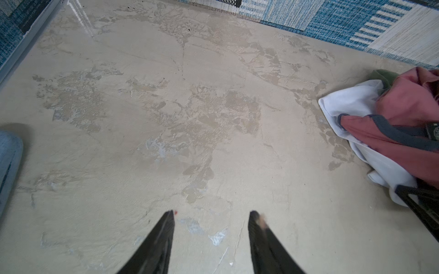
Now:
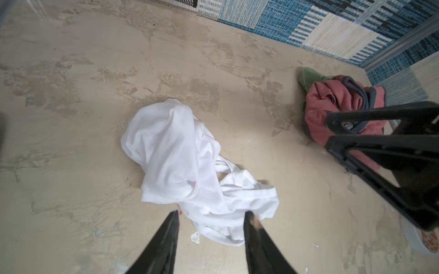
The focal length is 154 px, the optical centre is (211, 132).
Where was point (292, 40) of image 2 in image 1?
[355, 43]
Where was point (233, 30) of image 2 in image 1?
[279, 33]
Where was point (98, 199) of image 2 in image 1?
[111, 237]
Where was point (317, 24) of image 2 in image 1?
[396, 21]
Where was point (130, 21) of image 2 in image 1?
[164, 27]
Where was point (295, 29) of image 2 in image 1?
[360, 29]
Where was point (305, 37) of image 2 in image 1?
[374, 38]
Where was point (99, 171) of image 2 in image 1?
[116, 201]
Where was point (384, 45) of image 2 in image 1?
out of view
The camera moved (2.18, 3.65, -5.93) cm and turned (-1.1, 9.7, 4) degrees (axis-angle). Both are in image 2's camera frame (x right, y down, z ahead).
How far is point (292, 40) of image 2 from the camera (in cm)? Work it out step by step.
Match in image 1: (355, 43)
Lens distortion: small, but non-square pixels can throw off triangulation
Depth ≈ 57.6 cm
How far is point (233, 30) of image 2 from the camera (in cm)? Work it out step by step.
Match in image 1: (279, 33)
Lens distortion: small, but non-square pixels can throw off triangulation
Depth ≈ 48.1 cm
